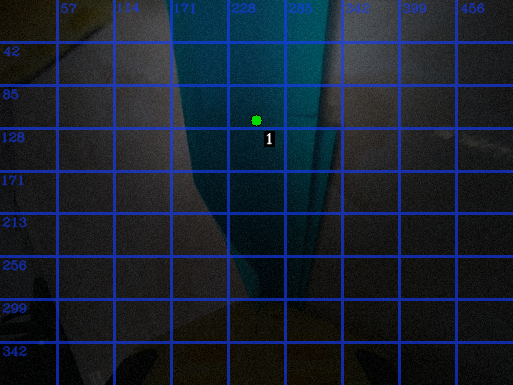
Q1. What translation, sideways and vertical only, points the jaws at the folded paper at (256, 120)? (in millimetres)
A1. left: 1 mm, up: 53 mm

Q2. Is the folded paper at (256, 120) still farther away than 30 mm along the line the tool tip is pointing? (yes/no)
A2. no

